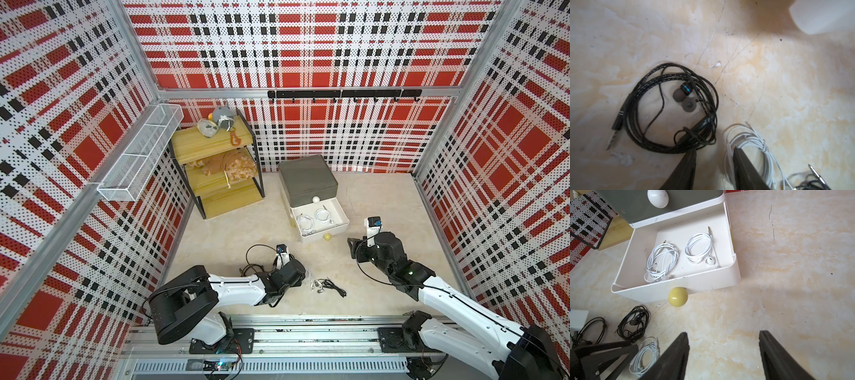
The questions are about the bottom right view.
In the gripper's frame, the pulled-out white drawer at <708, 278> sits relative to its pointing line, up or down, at 0.008 m up.
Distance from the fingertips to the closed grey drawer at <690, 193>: 0.208 m.
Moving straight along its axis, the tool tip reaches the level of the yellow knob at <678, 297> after 0.077 m.
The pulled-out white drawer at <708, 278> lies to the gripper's left.
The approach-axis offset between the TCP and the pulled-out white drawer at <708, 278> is 0.086 m.
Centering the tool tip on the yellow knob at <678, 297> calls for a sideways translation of 0.068 m left.
